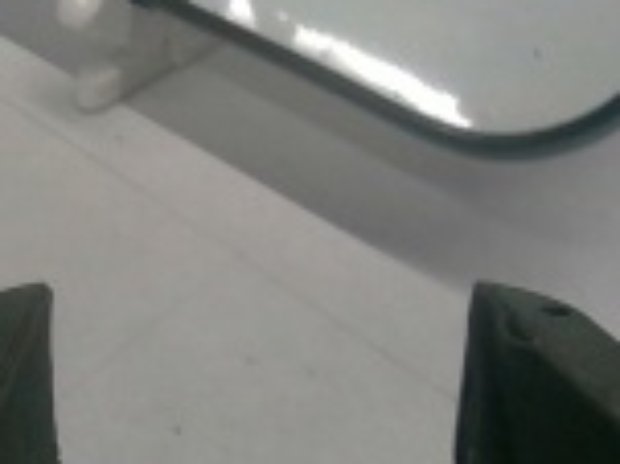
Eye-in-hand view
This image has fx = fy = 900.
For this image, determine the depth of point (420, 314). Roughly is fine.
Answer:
~18 cm
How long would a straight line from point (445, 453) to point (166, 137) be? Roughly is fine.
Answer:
~10 cm
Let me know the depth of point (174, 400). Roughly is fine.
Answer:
~16 cm
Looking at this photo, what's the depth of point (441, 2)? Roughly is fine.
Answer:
~18 cm
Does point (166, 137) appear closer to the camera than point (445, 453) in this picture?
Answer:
no
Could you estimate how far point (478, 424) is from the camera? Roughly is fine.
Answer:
~10 cm
